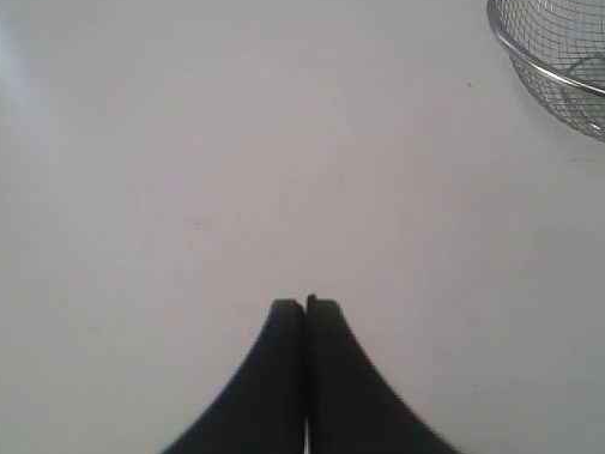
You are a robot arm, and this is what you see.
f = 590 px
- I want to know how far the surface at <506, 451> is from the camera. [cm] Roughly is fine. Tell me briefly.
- Estimated at 22cm.
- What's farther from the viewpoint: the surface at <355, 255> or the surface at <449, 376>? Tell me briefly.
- The surface at <355, 255>, I'd say.
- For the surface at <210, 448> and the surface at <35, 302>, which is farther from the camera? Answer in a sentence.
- The surface at <35, 302> is deeper.
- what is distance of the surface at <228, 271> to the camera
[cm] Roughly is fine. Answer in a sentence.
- I'd say 30cm.
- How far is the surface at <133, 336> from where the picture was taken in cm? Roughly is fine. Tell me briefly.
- Close to 27cm.
